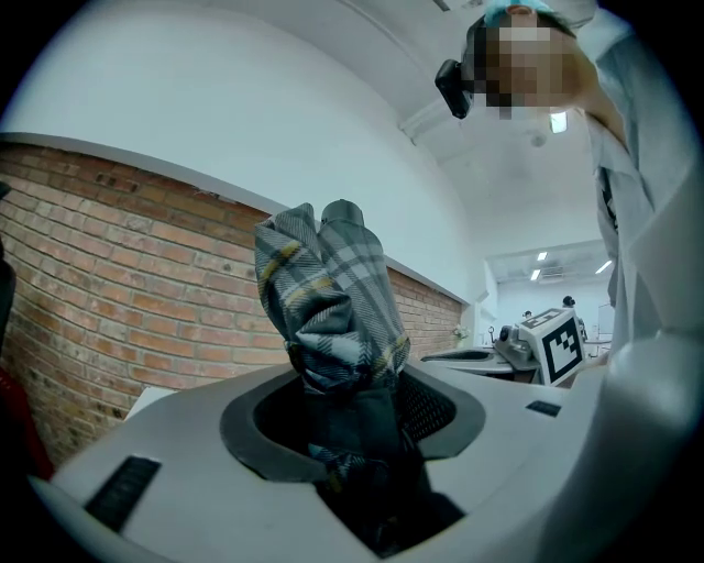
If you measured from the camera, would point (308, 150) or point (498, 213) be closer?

Point (308, 150).

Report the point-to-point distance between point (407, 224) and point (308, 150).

742mm.

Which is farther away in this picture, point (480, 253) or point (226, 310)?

Point (480, 253).

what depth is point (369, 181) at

836mm.

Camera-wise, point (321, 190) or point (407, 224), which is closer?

Point (321, 190).

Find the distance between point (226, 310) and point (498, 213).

3336mm.

